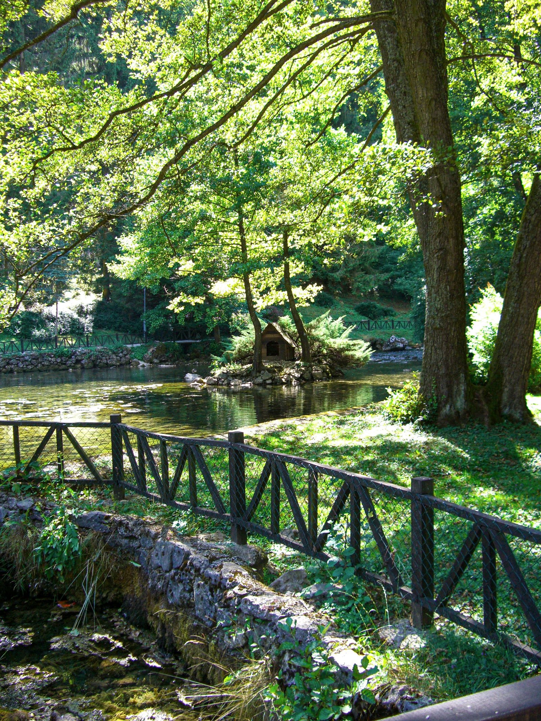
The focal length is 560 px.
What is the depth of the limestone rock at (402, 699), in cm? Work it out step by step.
Edge pixels: (378, 699), (433, 702)
Real size ~ 29.5 cm
Size in the image = sqrt((433 - 378)**2 + (702 - 699)**2) = 55 px
Distance from the camera = focal length * real size / size in the image = 560 * 29.5 / 55 = 300.4 cm
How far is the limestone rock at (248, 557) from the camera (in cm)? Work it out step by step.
Edge pixels: (230, 543), (266, 564)
Real size ~ 38.7 cm
Size in the image = sqrt((266 - 230)**2 + (564 - 543)**2) = 42 px
Distance from the camera = focal length * real size / size in the image = 560 * 38.7 / 42 = 516.0 cm
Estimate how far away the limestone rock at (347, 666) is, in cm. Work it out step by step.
Edge pixels: (332, 653), (358, 678)
Real size ~ 21.4 cm
Size in the image = sqrt((358 - 332)**2 + (678 - 653)**2) = 36 px
Distance from the camera = focal length * real size / size in the image = 560 * 21.4 / 36 = 332.9 cm
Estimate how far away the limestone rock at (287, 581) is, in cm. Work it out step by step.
Edge pixels: (270, 587), (307, 576)
Real size ~ 32.0 cm
Size in the image = sqrt((307 - 270)**2 + (587 - 576)**2) = 39 px
Distance from the camera = focal length * real size / size in the image = 560 * 32.0 / 39 = 459.5 cm
